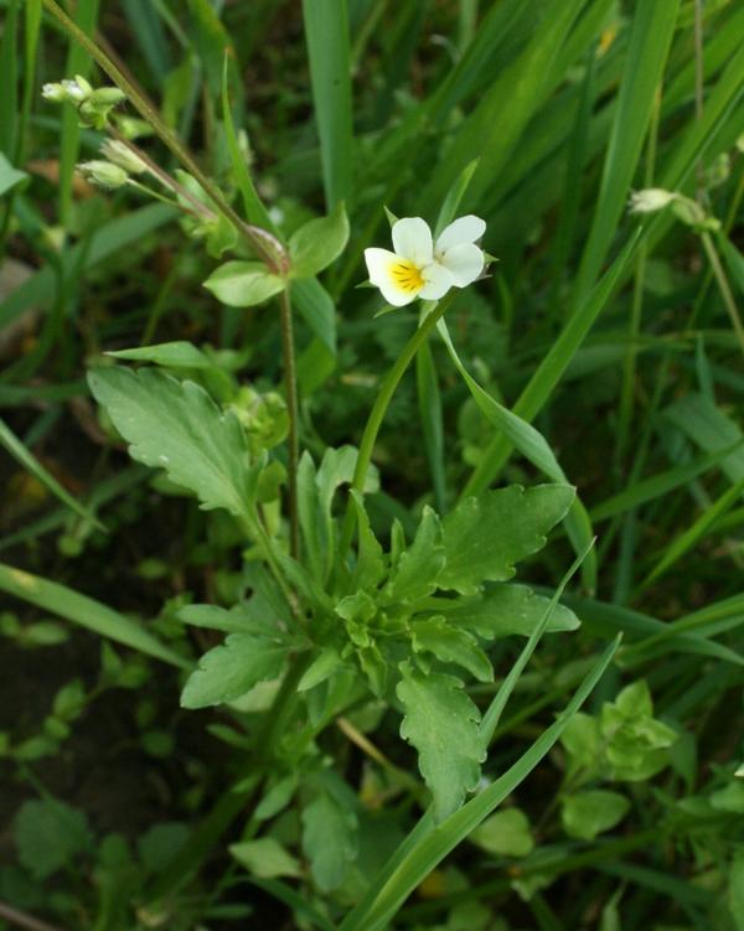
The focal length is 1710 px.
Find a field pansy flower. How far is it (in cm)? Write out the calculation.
Position in the image: (427, 259)
Endpoints: (370, 279), (485, 231)
Apparent size = sqrt((485 - 370)^2 + (279 - 231)^2) = 125 px
Real size ≈ 1.2 cm
Distance from the camera = focal length * real size / apparent size = 1710 * 1.2 / 125 = 16.4 cm
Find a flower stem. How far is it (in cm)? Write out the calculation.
Position in the image: (292, 419)
Endpoints: (287, 283), (296, 555)
Apparent size = sqrt((296 - 287)^2 + (555 - 283)^2) = 272 px
Real size ≈ 3.0 cm
Distance from the camera = focal length * real size / apparent size = 1710 * 3.0 / 272 = 18.9 cm
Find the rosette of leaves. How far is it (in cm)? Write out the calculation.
Position in the image: (361, 594)
Endpoints: (89, 378), (487, 679)
Apparent size = sqrt((487 - 89)^2 + (679 - 378)^2) = 499 px
Real size ≈ 5.5 cm
Distance from the camera = focal length * real size / apparent size = 1710 * 5.5 / 499 = 18.8 cm
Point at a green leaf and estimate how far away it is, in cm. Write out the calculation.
Position in the image: (179, 433)
Endpoints: (96, 368), (249, 494)
Apparent size = sqrt((249 - 96)^2 + (494 - 368)^2) = 198 px
Real size ≈ 2.2 cm
Distance from the camera = focal length * real size / apparent size = 1710 * 2.2 / 198 = 19.0 cm
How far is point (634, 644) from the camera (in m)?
0.215
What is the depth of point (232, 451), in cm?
19.3
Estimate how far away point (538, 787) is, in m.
0.261
